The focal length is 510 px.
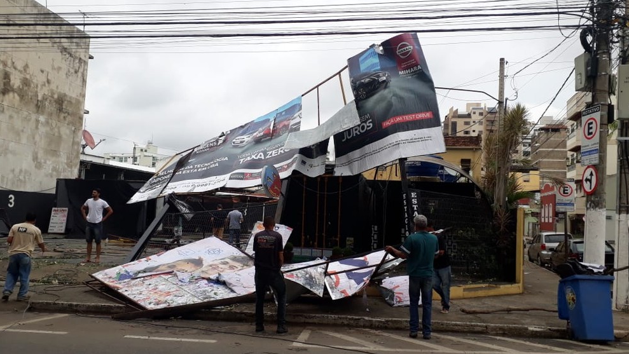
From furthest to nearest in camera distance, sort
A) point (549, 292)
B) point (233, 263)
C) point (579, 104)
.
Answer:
point (579, 104), point (549, 292), point (233, 263)

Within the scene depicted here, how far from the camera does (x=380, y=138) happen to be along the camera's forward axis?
1156 centimetres

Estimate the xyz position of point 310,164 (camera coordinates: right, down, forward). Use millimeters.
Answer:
(-96, -306, 12891)

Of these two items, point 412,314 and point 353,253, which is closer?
point 412,314

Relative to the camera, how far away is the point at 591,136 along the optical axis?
9.97 metres

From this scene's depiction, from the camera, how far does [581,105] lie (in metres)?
39.8

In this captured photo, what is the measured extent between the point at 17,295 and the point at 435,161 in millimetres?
9852

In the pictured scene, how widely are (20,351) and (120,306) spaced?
8.44 feet

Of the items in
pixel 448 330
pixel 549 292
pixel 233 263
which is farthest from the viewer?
pixel 549 292

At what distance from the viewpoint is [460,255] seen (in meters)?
11.9

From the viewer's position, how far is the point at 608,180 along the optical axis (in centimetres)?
1731

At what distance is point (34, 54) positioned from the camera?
27.7 metres

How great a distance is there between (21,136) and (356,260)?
24.7 metres

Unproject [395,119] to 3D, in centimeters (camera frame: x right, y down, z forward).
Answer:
(182, -128, 1138)

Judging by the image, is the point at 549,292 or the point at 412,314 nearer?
the point at 412,314

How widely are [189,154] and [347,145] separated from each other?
5.35m

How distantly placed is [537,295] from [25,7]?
92.2 ft

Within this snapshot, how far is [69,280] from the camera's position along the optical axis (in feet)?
34.6

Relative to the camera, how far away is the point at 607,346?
7299 mm

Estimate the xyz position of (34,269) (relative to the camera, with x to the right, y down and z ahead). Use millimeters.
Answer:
(-6390, 2115, 11635)

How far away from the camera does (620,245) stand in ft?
33.0

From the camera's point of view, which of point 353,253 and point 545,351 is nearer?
point 545,351

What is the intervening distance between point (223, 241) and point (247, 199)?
40.3 ft
